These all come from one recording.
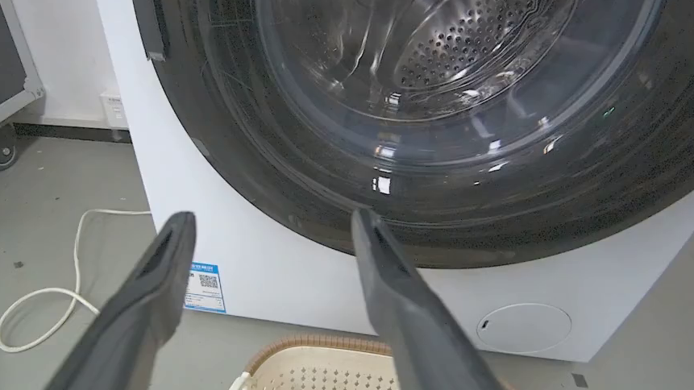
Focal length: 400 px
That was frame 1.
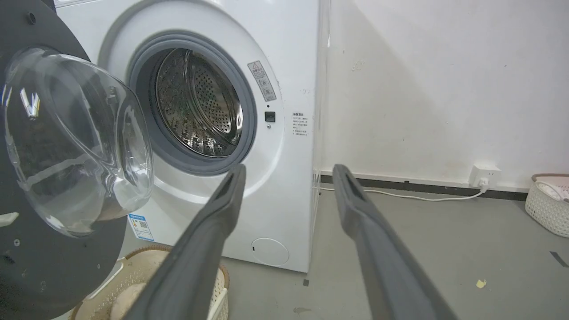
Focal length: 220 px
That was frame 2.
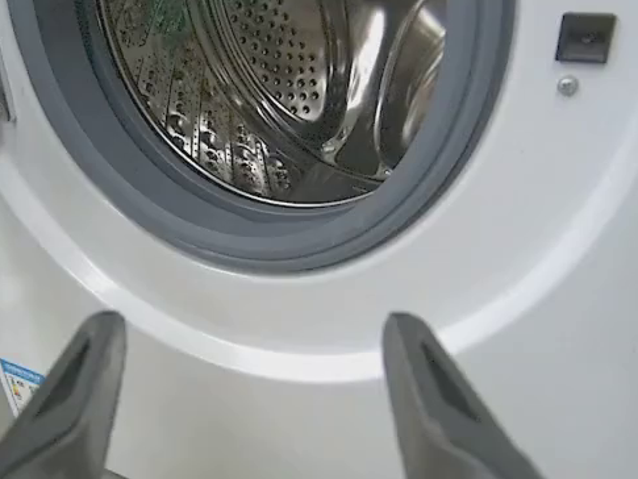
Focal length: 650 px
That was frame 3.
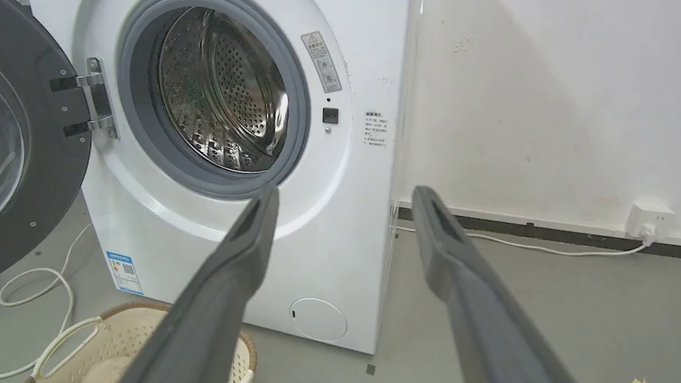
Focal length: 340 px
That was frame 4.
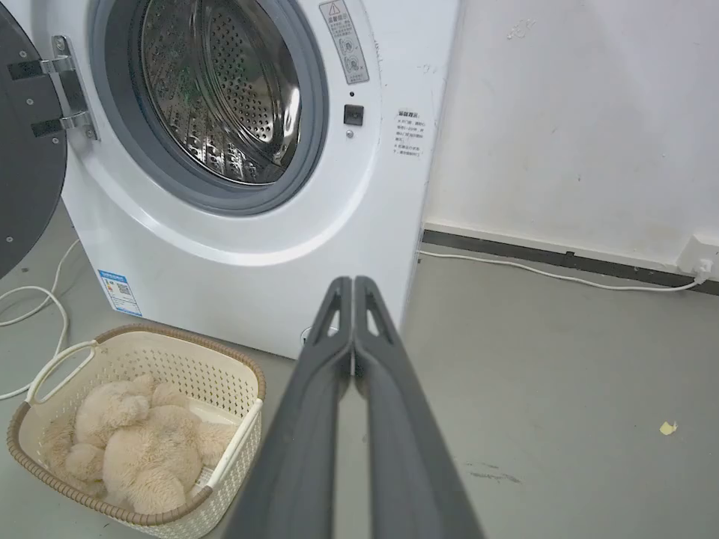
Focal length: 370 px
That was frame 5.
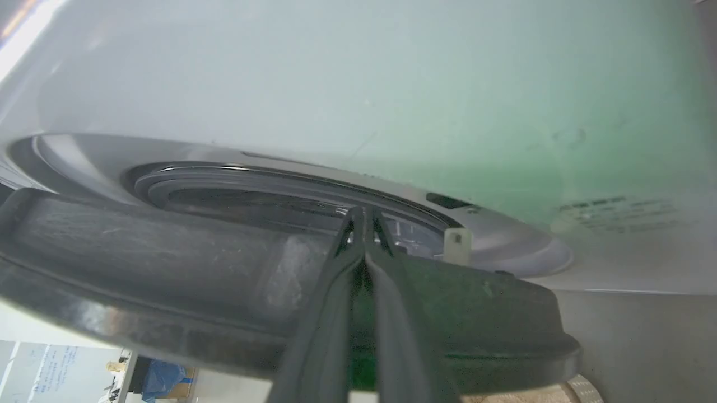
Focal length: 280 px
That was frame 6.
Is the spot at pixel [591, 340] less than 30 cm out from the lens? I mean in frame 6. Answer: no
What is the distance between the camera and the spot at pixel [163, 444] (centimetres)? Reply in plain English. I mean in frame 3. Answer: The z-distance from the camera to the spot at pixel [163, 444] is 56.3 cm.
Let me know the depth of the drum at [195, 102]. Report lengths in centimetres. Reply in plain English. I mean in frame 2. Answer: The drum at [195, 102] is at a depth of 76.1 cm.
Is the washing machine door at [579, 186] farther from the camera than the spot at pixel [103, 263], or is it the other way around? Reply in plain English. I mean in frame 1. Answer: Comparing how far the washing machine door at [579, 186] and the spot at pixel [103, 263] are from the camera, the farther is the spot at pixel [103, 263].
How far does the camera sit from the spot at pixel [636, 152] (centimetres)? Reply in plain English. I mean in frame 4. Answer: From where the picture was taken, the spot at pixel [636, 152] is about 83.5 cm away.
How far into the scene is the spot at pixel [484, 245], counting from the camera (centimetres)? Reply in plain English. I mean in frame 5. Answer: Along the camera's viewing axis, the spot at pixel [484, 245] is 101.9 cm out.
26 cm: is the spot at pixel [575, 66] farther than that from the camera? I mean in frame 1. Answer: yes
